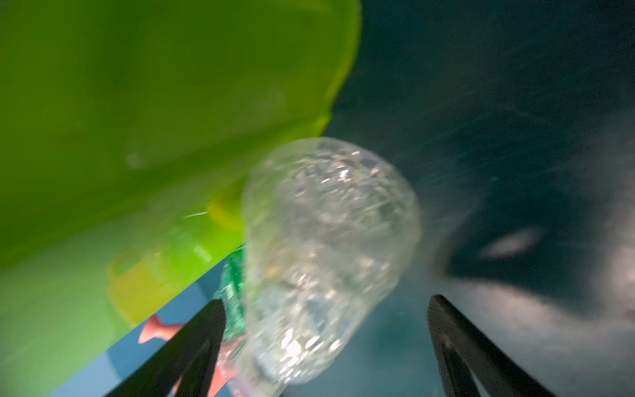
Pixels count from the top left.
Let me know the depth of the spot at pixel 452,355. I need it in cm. approximately 7 centimeters
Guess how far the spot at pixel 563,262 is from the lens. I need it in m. approximately 0.07 meters
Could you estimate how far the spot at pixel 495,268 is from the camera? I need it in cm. approximately 8 centimeters
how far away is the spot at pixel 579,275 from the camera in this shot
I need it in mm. approximately 69 millimeters
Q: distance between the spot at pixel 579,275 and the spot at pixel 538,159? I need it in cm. approximately 4 centimeters
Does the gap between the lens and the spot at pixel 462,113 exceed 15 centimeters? no
